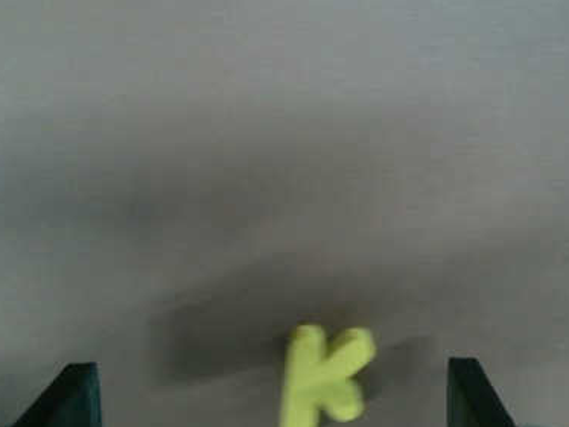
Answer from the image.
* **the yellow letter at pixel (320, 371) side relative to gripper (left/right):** Right
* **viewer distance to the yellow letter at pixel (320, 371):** 0.16 m
